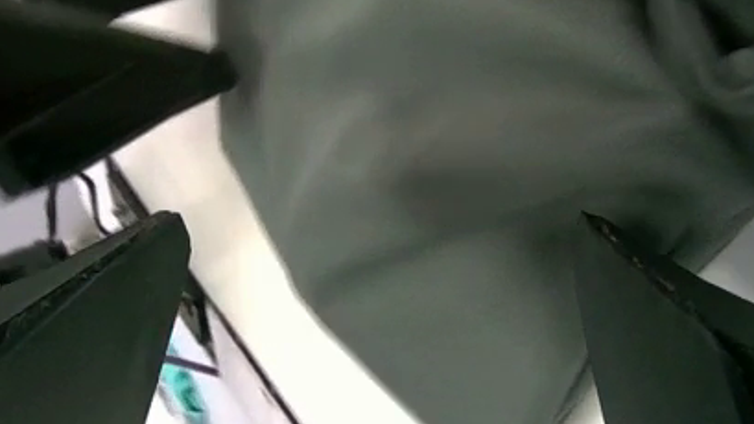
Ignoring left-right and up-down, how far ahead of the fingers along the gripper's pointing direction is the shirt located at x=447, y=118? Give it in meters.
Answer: 0.034 meters.
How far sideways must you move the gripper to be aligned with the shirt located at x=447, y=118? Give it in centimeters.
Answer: Right: 1.5 centimeters.
